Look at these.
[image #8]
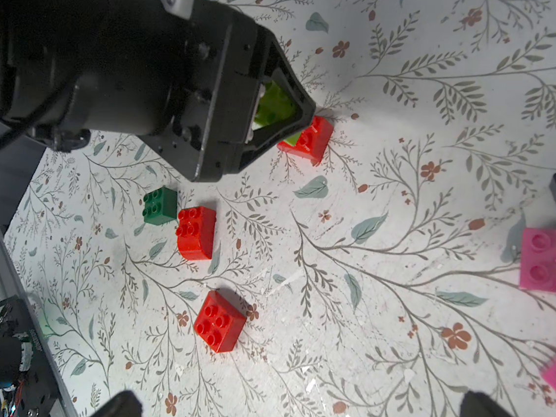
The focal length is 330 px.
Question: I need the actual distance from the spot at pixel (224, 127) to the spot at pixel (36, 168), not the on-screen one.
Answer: 67.2 centimeters.

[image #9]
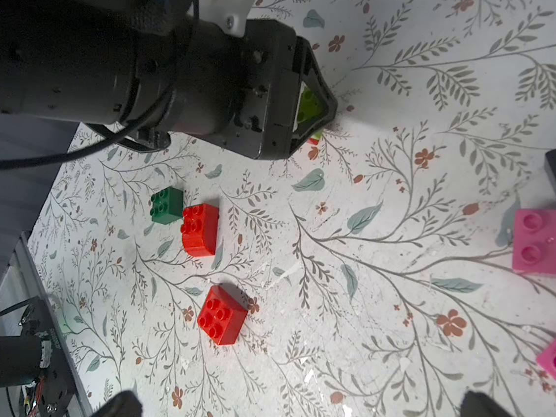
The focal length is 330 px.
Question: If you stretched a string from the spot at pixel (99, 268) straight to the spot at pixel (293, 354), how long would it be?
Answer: 34.5 centimeters.

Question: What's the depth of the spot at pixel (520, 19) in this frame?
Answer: 21.3 centimeters.

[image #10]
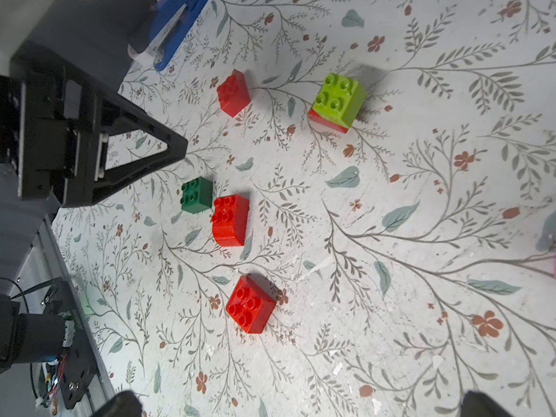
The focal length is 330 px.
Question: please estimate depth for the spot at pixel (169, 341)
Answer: 37.8 centimeters.

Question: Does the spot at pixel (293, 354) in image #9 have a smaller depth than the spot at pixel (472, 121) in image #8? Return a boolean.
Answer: False

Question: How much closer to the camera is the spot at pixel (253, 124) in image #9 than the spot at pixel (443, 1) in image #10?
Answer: 8.7 centimeters.

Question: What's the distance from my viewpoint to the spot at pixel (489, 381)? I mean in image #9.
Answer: 17.4 centimeters.

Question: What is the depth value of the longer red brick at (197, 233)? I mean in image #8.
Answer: 32.6 centimeters.

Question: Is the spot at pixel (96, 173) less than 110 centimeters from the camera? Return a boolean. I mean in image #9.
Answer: True

